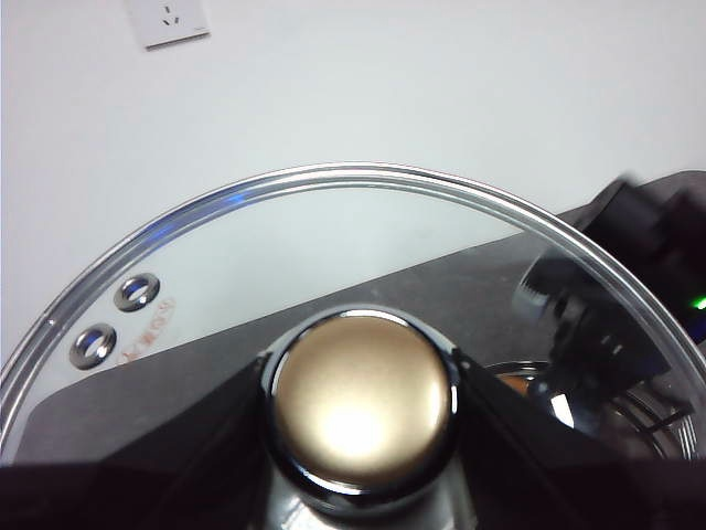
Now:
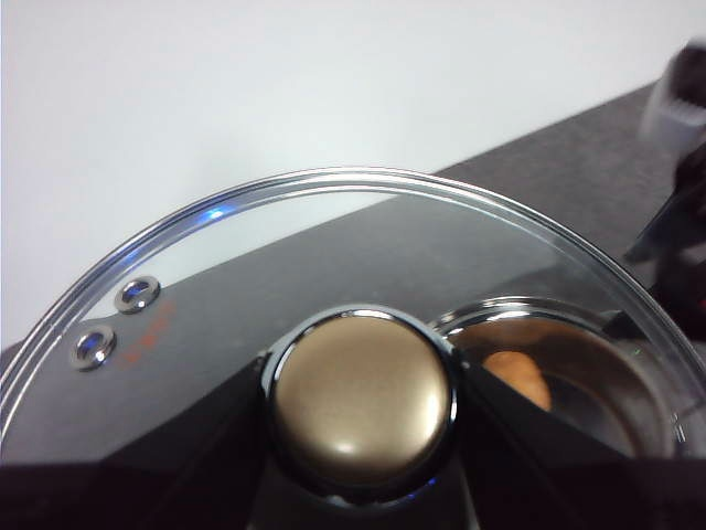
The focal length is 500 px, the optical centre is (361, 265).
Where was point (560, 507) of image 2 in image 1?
on the gripper
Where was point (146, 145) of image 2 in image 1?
hidden
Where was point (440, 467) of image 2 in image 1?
on the gripper
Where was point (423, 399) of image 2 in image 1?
moved
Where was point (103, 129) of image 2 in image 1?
[166, 194]
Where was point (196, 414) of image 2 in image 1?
on the gripper
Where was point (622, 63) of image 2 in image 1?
[634, 160]
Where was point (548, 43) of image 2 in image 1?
[565, 140]
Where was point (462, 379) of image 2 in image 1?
on the gripper
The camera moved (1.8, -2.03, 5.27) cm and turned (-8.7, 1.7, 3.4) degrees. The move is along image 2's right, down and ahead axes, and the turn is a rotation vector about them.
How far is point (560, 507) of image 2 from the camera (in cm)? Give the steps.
In image 1: it moves with the camera, so can't triangulate
Depth ~ 7.1 cm
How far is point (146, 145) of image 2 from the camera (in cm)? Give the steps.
In image 1: hidden, so can't triangulate
Depth ~ 69.4 cm
